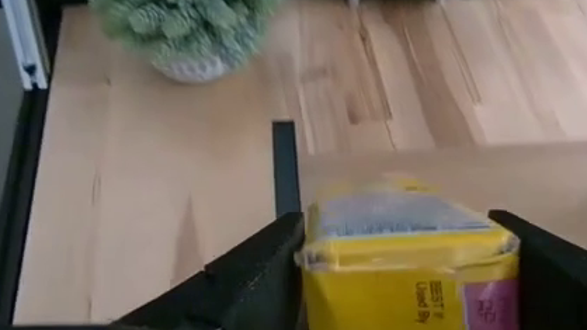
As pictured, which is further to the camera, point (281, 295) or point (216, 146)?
point (216, 146)

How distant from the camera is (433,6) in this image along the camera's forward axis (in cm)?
51.3

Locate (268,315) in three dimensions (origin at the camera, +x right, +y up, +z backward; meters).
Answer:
(-0.004, -0.025, -0.077)

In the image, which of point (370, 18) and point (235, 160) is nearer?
point (235, 160)

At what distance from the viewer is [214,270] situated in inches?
3.01

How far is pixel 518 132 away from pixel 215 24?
11.97 inches

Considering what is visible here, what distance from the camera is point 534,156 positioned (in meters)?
0.27

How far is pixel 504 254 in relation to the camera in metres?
0.07

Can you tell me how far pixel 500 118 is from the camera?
0.44 metres

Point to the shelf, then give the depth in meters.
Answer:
(492, 179), 0.265 meters

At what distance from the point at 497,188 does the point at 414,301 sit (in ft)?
0.70

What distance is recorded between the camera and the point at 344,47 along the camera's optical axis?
0.48 meters

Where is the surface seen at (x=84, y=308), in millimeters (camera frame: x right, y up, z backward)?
(-151, -105, -358)

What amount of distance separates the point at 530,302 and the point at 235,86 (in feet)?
1.31

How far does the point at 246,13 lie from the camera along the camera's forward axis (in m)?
0.38

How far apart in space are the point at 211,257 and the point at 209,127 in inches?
4.82

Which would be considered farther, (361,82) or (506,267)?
(361,82)

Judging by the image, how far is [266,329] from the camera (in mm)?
77
